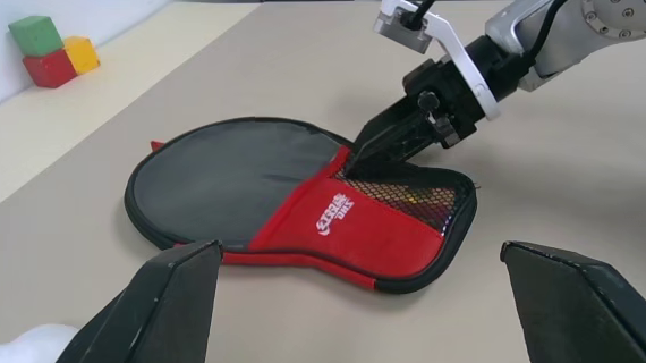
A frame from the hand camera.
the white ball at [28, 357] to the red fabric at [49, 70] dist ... 53 centimeters
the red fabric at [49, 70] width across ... 6 centimeters
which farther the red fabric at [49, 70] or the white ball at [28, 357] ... the red fabric
